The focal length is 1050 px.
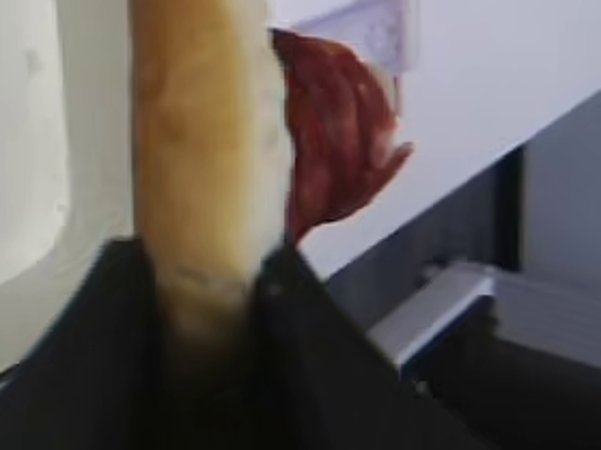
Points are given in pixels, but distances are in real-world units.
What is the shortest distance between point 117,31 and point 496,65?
0.946 ft

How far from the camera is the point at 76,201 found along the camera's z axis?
12.24 inches

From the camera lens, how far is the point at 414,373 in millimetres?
470

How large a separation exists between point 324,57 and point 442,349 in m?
0.20

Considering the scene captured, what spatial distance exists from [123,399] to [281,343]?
0.59 inches

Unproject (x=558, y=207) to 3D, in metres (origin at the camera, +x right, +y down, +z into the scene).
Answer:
(0.394, -0.031, 1.689)

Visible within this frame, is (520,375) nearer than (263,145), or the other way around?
(263,145)

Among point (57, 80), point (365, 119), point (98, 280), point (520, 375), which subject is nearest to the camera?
point (98, 280)

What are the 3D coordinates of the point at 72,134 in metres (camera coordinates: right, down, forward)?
(-0.066, -0.026, 0.302)

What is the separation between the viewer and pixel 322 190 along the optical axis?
32.1 centimetres

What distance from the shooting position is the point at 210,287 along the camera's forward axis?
0.352 feet

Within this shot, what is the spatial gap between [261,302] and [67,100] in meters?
0.21

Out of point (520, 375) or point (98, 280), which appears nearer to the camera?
point (98, 280)

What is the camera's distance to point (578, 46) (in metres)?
0.61

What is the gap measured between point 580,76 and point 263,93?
53.9cm

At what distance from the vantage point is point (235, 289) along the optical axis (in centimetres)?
10.8

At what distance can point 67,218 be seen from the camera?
0.31 meters

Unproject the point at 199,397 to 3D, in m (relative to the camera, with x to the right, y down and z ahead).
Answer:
(-0.010, 0.017, 0.110)

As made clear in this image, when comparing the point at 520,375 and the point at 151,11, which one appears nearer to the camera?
the point at 151,11

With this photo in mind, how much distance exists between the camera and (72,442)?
7.8 cm

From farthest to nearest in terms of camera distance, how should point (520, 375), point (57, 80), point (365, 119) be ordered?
point (520, 375) > point (365, 119) > point (57, 80)

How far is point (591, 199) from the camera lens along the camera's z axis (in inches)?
64.44

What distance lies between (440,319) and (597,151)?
118.4 centimetres
